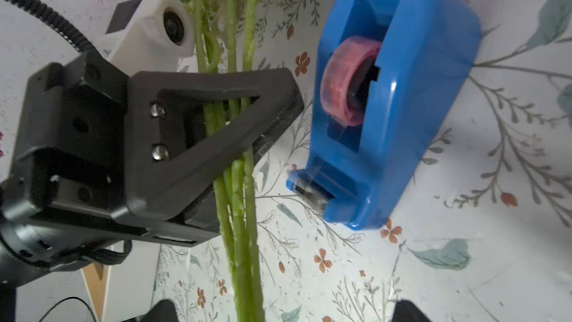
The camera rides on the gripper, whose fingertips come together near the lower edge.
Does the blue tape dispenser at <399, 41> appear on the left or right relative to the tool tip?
The blue tape dispenser at <399, 41>? right.
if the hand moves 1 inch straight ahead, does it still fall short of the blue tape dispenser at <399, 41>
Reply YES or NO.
YES.
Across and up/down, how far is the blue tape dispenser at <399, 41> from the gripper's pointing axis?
The gripper should go 4.4 cm right and 7.6 cm up.
